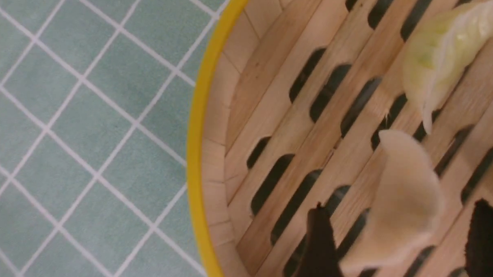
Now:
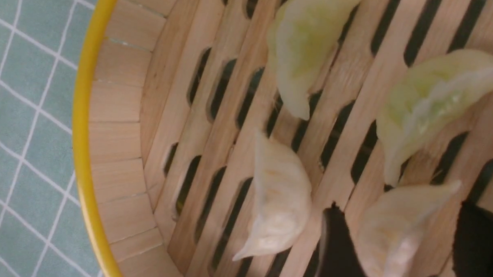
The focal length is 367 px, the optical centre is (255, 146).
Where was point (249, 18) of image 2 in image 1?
[372, 27]
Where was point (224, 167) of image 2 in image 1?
[319, 170]
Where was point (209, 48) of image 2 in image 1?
[324, 49]
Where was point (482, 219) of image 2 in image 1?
on the gripper
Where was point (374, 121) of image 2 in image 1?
[492, 146]
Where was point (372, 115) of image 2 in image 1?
[492, 140]
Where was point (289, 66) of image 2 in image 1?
[419, 80]
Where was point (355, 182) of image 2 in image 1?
[466, 203]
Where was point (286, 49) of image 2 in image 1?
[419, 63]
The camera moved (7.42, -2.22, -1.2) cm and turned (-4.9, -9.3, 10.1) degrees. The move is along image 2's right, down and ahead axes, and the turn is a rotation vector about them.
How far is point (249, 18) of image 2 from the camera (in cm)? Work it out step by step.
In image 1: (372, 27)
Lens distortion: small
Corrected for the turn = (372, 27) rotated by (4.9, 9.3, -10.1) degrees = (418, -44)
Shift in x = 418 - 249 = 169 px
Pixels from centre = 418 - 255 = 163 px
Depth = (focal length × move right - pixels from centre × move ahead) / shift = (367 × 7.42 - 163 × (-1.2)) / 169 = (2723.14 - (-195.6)) / 169 = 2918.74 / 169 = 17.3 cm
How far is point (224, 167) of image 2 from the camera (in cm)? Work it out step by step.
In image 1: (319, 170)
Lens distortion: small
Corrected for the turn = (319, 170) rotated by (4.9, 9.3, -10.1) degrees = (383, 122)
Shift in x = 383 - 224 = 159 px
Pixels from centre = 383 - 255 = 128 px
Depth = (focal length × move right - pixels from centre × move ahead) / shift = (367 × 7.42 - 128 × (-1.2)) / 159 = (2723.14 - (-153.6)) / 159 = 2876.74 / 159 = 18.1 cm
